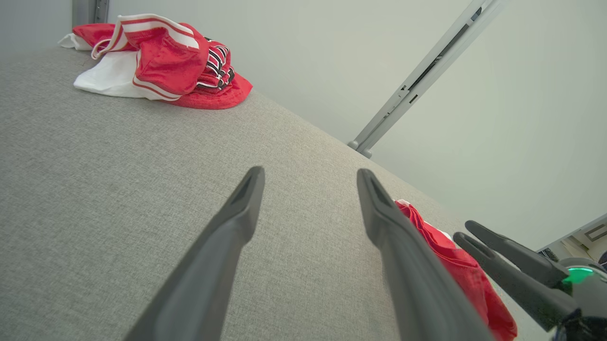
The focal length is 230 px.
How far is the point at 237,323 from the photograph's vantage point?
0.590ft

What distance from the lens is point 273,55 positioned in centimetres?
76.0

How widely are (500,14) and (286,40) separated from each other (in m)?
0.63

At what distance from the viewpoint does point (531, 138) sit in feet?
2.64

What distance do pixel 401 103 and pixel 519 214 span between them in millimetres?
781

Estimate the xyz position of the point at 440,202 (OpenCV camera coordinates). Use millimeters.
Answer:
(605, 180, 1006)

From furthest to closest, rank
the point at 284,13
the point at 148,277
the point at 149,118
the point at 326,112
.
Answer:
1. the point at 326,112
2. the point at 284,13
3. the point at 149,118
4. the point at 148,277

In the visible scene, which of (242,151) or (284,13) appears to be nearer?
(242,151)

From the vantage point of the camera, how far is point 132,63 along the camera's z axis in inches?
10.58

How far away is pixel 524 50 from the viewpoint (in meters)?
0.67

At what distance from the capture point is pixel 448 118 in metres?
0.81

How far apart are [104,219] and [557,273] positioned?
0.36 metres

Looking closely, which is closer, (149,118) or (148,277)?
(148,277)

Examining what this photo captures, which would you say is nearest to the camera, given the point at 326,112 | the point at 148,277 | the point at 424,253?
the point at 424,253

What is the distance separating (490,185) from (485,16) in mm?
639

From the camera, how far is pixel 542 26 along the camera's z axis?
0.63 m

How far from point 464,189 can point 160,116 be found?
3.609 ft

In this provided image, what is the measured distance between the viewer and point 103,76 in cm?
25.5

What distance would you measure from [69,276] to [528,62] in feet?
3.56

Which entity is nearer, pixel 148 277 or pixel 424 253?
pixel 424 253

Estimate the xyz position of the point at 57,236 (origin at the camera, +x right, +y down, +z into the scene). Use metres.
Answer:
(-0.176, 0.054, 0.156)

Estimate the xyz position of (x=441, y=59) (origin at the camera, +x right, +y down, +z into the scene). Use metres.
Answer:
(0.435, -0.321, 0.716)

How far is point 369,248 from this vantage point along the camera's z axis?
11.75 inches
